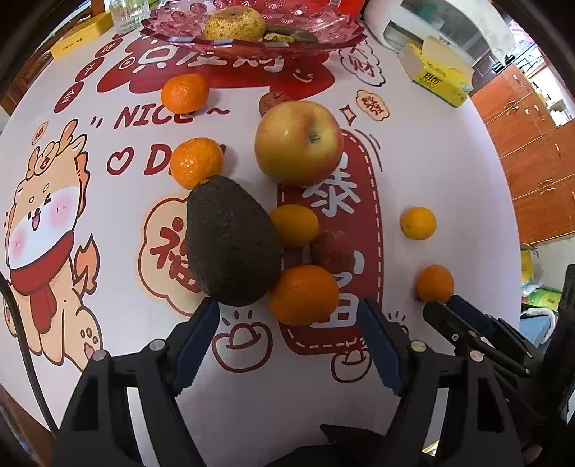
> How wide is the avocado located at (232,240) from the gripper's point of view?
[a] 2 inches
[b] 7 inches
[c] 13 inches
[d] 4 inches
[a] 2 inches
> what depth is the avocado located at (232,240) at
[a] 3 inches
[b] 4 inches
[b] 4 inches
> For the log: distance between the red-yellow apple located at (298,148) and the avocado located at (232,240)? Round it.
3 inches.
